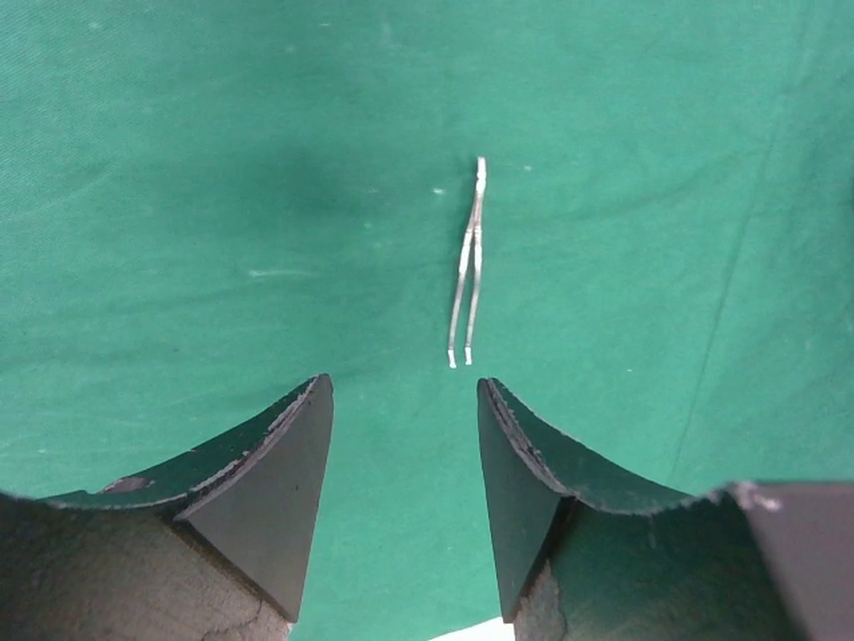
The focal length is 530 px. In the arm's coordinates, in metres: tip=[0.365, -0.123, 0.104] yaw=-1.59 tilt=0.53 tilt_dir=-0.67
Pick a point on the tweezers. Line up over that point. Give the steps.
Tweezers: at (475, 221)
Going straight down, the gripper lands at: (347, 280)
Error right in the image ~ 0.057 m
Error up in the image ~ 0.020 m
Image right, in the arm's axes = (cos(yaw), sin(yaw)) = (cos(-1.59), sin(-1.59)) = (-0.019, -1.000)
Image up, in the arm's axes = (-sin(yaw), cos(yaw)) = (1.000, -0.019)
Move = error right * image right + error up * image up = 0.057 * (-0.019, -1.000) + 0.020 * (1.000, -0.019) = (0.019, -0.057) m
Goal = tip + move = (0.365, -0.123) + (0.019, -0.057) = (0.384, -0.180) m
Distance to move = sqrt(0.019**2 + (-0.057)**2) = 0.060 m
Lined up to begin with (within 0.02 m)? 0.060 >= 0.02, so no
